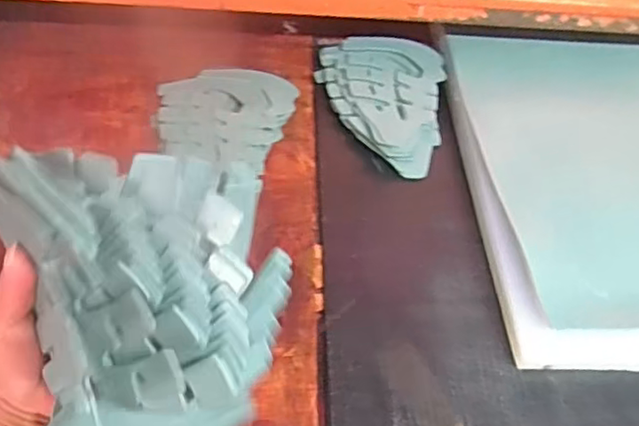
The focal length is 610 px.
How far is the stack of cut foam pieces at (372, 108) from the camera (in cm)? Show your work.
Endpoints: (404, 38), (404, 179)
True size ~ 16.6 cm
Size in pixels = 179 - 38 = 141 px
Distance from the camera = focal length * true size / size in pixels = 610 * 16.6 / 141 = 71.8 cm
